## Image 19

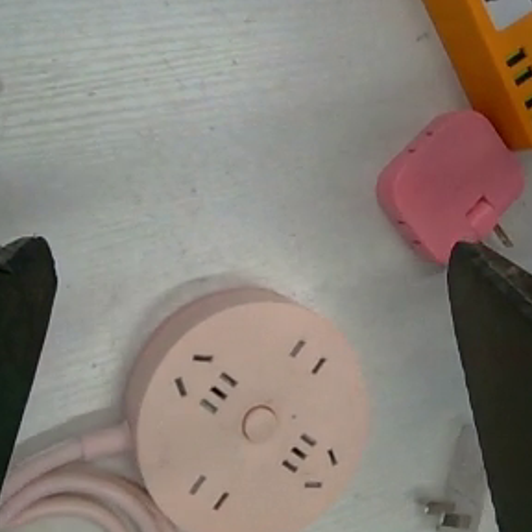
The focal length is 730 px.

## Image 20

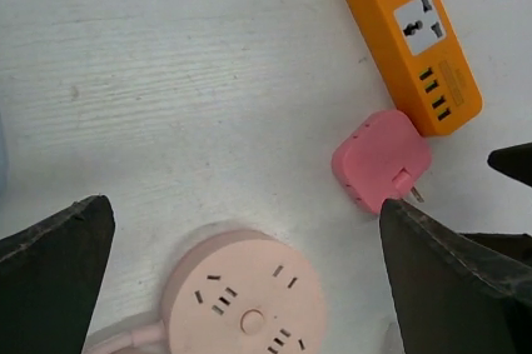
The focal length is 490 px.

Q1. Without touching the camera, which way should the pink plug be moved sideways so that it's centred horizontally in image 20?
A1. Left

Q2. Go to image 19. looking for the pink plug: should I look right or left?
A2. Right

